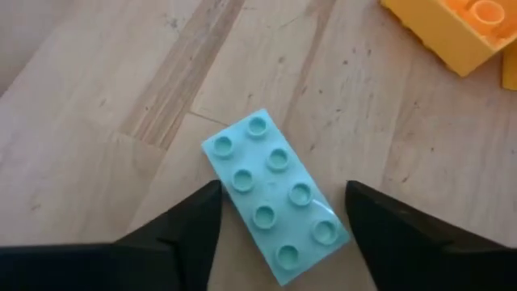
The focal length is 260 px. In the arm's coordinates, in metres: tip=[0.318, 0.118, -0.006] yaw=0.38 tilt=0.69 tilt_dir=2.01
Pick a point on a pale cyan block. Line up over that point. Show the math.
Pale cyan block: pixel (273, 194)
Spot straight below the gripper: (286, 190)
Error right in the image ≈ -0.006 m
Error up in the image ≈ -0.003 m
Image right, in the arm's axes = (cos(yaw), sin(yaw)) = (cos(0.38), sin(0.38)) = (0.929, 0.371)
Image up, in the arm's axes = (-sin(yaw), cos(yaw)) = (-0.371, 0.929)
Move = error right × image right + error up × image up = -0.006 × (0.929, 0.371) + (-0.003) × (-0.371, 0.929) = (-0.004, -0.005) m
Target = tip + move = (0.318, 0.118) + (-0.004, -0.005) = (0.314, 0.113) m
Distance to move = √((-0.004)² + (-0.005)²) = 0.006 m
Lined up before moving (within 0.02 m)? 0.006 < 0.02, so yes
